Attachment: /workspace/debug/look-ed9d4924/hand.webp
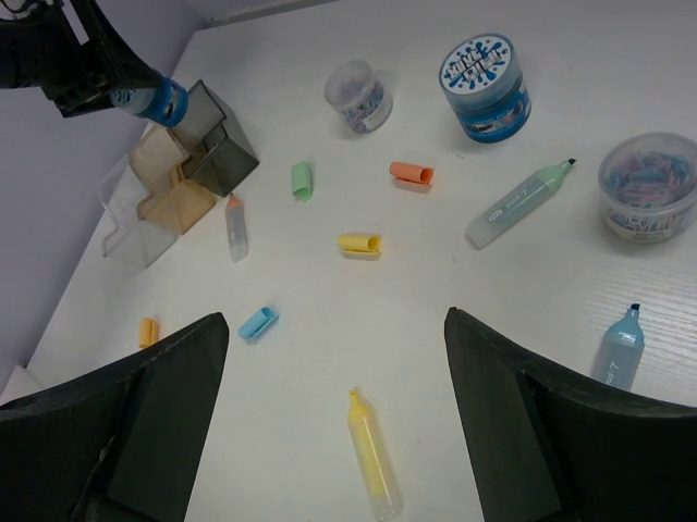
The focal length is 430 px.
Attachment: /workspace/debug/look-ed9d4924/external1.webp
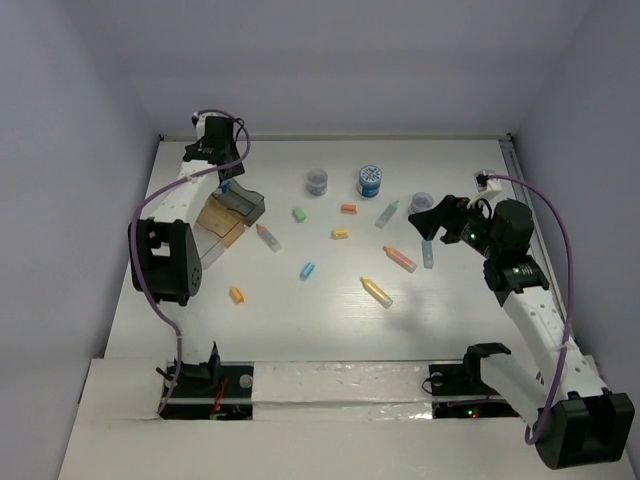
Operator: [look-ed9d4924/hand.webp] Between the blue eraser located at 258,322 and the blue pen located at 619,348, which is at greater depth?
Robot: The blue eraser is the more distant one.
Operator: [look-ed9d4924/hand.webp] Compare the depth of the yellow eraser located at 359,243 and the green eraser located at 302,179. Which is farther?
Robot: That's the green eraser.
